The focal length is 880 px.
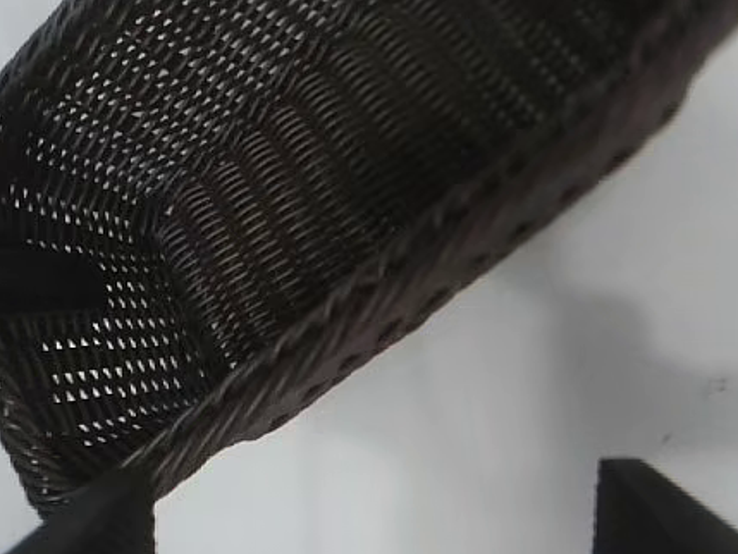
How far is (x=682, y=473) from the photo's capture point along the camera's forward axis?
294 mm

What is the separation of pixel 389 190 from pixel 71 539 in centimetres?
27.7

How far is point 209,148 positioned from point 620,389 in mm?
213

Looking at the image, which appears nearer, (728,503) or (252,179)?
(728,503)

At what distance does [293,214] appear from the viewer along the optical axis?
384 millimetres

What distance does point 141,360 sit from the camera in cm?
37.2

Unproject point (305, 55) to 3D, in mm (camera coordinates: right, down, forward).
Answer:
(-28, -97, 391)

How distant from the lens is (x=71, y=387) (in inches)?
13.56

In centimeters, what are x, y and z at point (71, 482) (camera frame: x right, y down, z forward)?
(-10.6, 7.3, 31.1)

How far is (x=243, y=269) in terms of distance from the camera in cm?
39.1

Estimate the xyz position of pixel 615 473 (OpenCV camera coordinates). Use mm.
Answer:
(31, 25, 112)

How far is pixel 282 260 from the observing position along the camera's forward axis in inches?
15.01

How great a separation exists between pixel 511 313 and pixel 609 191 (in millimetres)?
58

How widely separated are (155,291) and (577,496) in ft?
0.66

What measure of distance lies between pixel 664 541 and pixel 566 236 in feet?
0.81

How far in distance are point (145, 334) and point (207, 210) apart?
0.07 metres

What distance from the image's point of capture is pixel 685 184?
12.56 inches

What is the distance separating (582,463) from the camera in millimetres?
311

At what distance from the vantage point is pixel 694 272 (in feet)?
1.02
